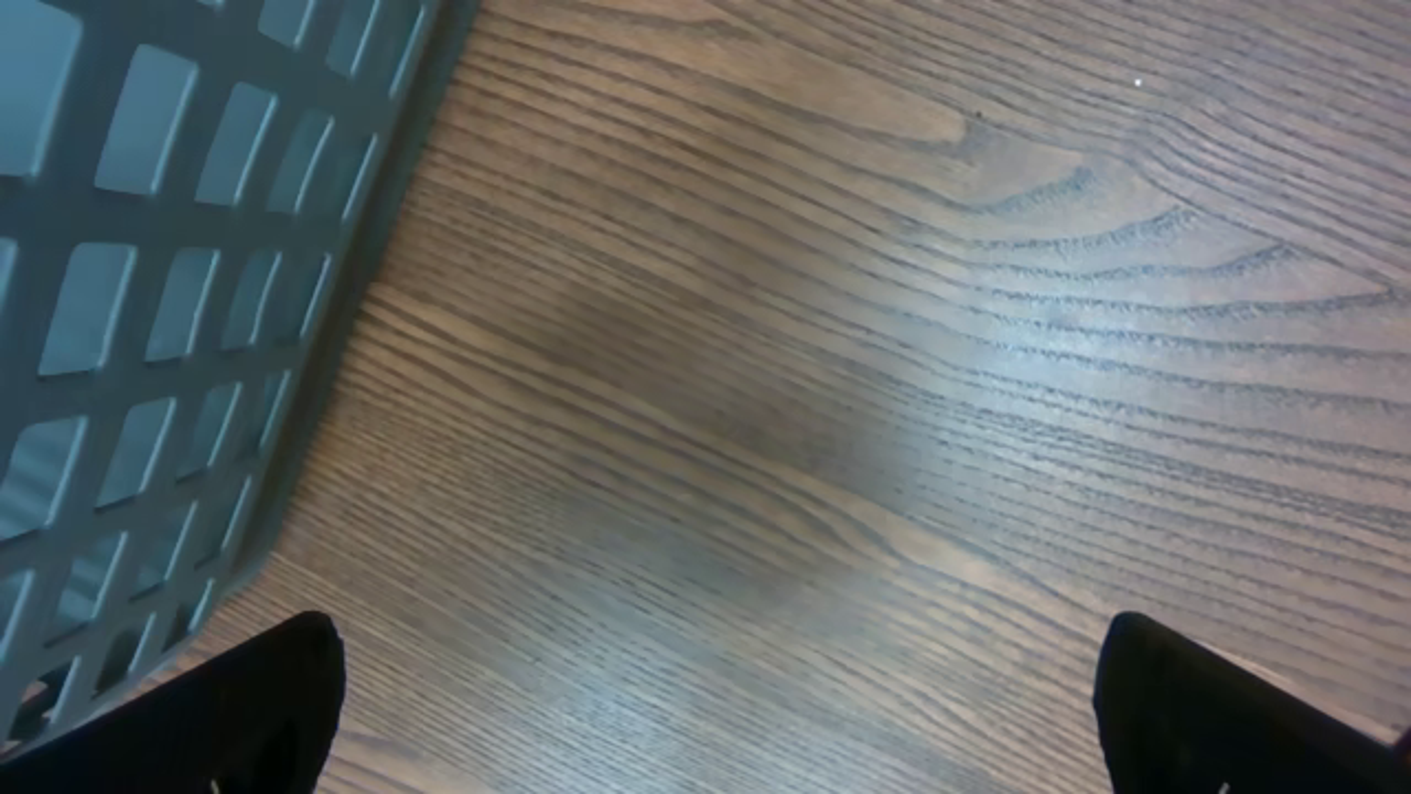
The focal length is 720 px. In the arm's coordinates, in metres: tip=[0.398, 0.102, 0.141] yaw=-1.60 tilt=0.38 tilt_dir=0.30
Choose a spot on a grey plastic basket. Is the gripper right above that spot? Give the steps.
Grey plastic basket: pixel (217, 120)
Spot straight below the gripper: (763, 457)
Gap right in the picture ≈ -0.106 m
Gap up in the picture ≈ 0.084 m
Picture right, in the arm's axes = (cos(yaw), sin(yaw)) = (cos(-1.60), sin(-1.60)) = (-0.029, -1.000)
Picture up, in the arm's axes = (-sin(yaw), cos(yaw)) = (1.000, -0.029)
Move = gap right × picture right + gap up × picture up = -0.106 × (-0.029, -1.000) + 0.084 × (1.000, -0.029) = (0.087, 0.104) m
Target = tip + move = (0.398, 0.102) + (0.087, 0.104) = (0.485, 0.206) m
Length of the move = √(0.087² + 0.104²) = 0.136 m
Lined up (within 0.02 m)? 0.136 ≥ 0.02, so no
